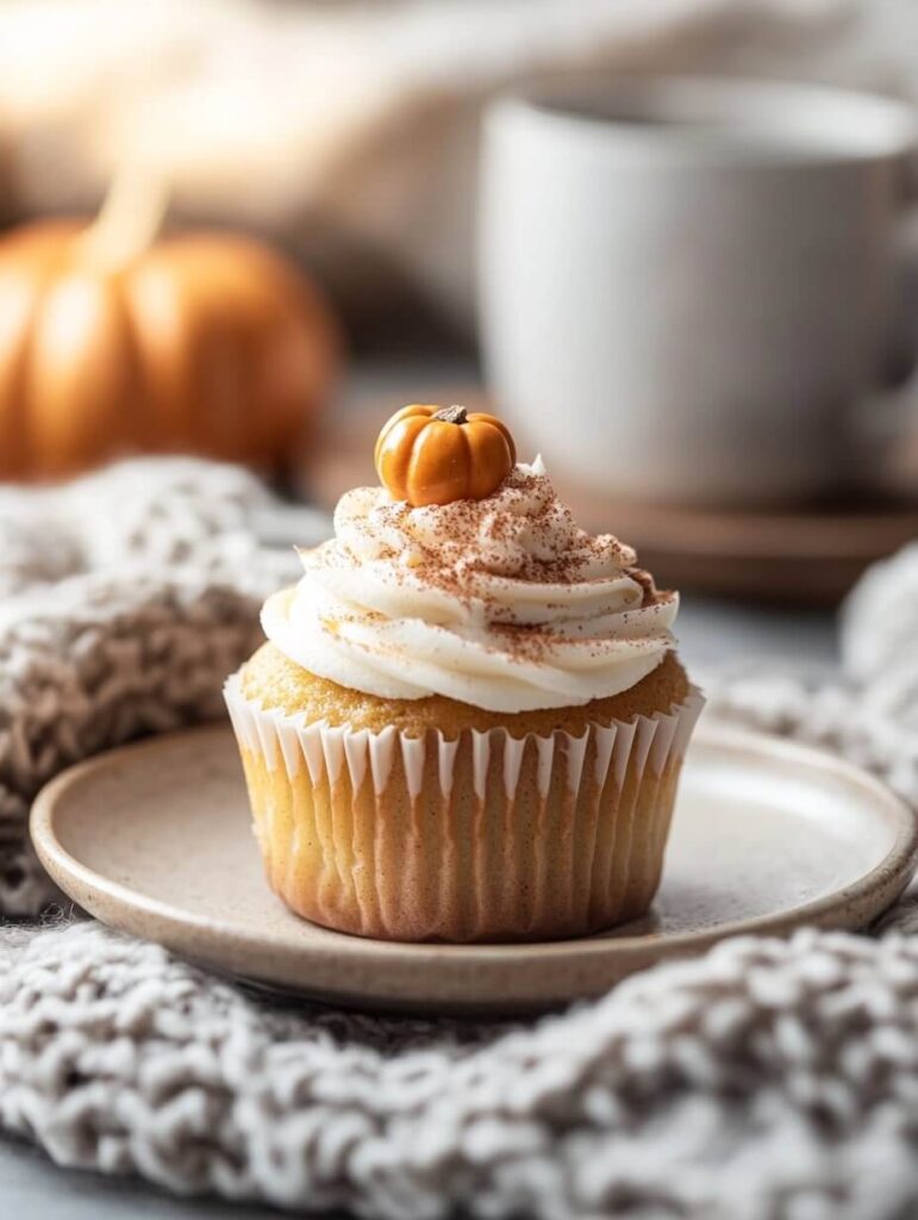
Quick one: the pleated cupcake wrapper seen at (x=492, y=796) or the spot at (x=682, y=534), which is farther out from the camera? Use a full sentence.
Of the two, the spot at (x=682, y=534) and the pleated cupcake wrapper seen at (x=492, y=796), the farther is the spot at (x=682, y=534).
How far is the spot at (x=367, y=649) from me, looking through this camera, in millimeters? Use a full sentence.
Along the camera's viewing axis, the spot at (x=367, y=649) is 434 mm out.
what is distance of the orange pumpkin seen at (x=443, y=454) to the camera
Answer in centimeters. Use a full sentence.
The orange pumpkin seen at (x=443, y=454) lies at roughly 44.1 cm from the camera.
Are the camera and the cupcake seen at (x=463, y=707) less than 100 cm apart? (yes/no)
yes
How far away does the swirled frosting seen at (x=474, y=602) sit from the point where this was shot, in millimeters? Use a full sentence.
Along the camera's viewing axis, the swirled frosting seen at (x=474, y=602) is 434 mm out.
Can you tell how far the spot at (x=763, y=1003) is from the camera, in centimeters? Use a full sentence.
In camera coordinates, the spot at (x=763, y=1003) has a depth of 38.2 cm.
